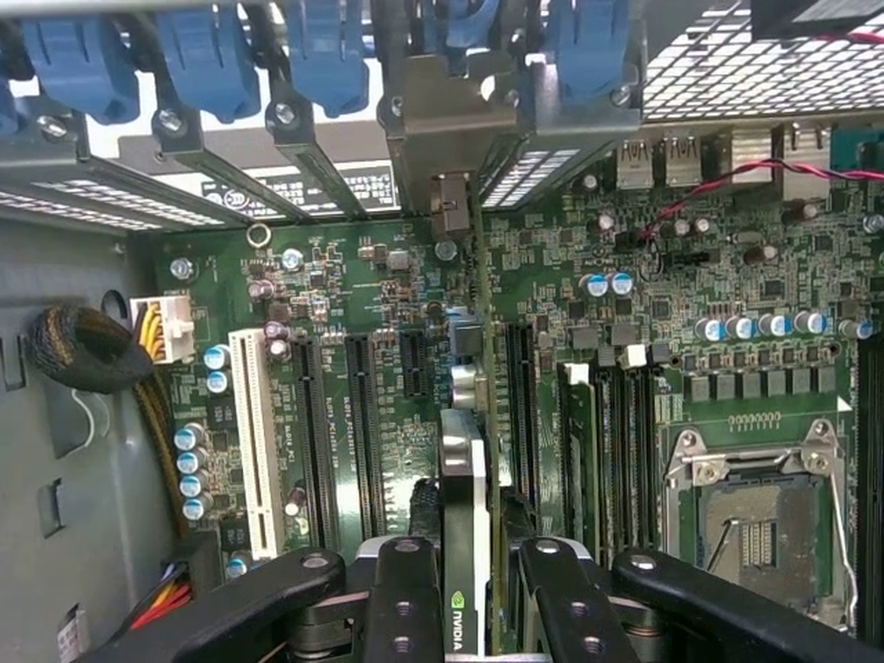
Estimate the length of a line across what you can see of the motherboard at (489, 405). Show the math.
Actual size ≈ 27.4 cm
Opposite edges: (174, 405), (855, 405)
Size in the image = 855 − 174 = 681 px
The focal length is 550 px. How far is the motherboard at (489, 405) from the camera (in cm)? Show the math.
Depth = focal length × actual size / size in the image = 550 × 27.4 / 681 = 22.1 cm
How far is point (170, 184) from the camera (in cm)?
13.1
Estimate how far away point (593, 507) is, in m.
0.217
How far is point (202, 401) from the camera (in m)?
0.209
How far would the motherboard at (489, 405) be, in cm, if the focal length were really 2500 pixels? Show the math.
Depth = focal length × actual size / size in the image = 2500 × 27.4 / 681 = 100.6 cm
